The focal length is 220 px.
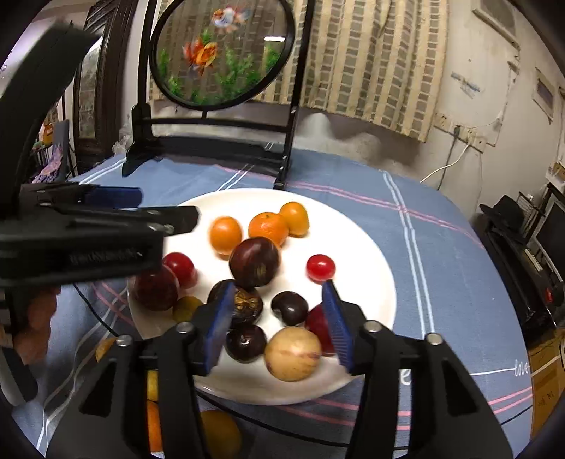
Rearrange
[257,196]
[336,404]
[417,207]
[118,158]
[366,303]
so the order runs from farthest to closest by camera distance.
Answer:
[118,158] > [417,207] > [257,196] > [366,303] > [336,404]

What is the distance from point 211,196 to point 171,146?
0.24 metres

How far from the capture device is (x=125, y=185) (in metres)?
0.33

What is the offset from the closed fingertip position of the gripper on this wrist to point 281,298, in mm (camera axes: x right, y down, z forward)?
(0, 18, 39)

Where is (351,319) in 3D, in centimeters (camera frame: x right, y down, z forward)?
(3.0, 3.8, 8.3)

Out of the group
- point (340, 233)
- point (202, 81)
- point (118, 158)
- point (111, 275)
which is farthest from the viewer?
point (118, 158)

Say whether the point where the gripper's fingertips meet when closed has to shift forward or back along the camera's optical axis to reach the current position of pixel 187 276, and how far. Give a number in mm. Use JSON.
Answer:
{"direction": "forward", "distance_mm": 46}

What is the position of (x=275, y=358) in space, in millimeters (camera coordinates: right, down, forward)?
(-3, 79, 118)

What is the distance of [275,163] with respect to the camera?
0.38 meters

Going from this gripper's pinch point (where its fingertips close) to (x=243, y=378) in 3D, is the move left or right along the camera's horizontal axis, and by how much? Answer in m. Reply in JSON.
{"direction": "left", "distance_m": 0.026}

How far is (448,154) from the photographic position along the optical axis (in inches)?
29.81

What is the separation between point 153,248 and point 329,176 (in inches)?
15.41

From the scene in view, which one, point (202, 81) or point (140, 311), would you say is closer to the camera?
point (140, 311)

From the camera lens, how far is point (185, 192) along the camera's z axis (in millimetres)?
322

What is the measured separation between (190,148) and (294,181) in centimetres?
22.5

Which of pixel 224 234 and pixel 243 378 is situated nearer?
pixel 243 378

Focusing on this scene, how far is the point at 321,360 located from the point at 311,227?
16.7 centimetres

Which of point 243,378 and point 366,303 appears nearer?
point 243,378

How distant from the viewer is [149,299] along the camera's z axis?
0.13 m

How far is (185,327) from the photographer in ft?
0.24

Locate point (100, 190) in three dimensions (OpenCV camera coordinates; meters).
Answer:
(-0.139, -0.031, 0.124)

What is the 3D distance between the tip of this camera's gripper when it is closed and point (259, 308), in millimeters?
44

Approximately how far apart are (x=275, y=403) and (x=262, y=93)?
0.92 meters

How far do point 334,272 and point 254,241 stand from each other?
90 mm

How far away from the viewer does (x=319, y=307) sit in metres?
0.15

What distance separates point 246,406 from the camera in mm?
115

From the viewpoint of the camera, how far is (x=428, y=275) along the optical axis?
0.740ft
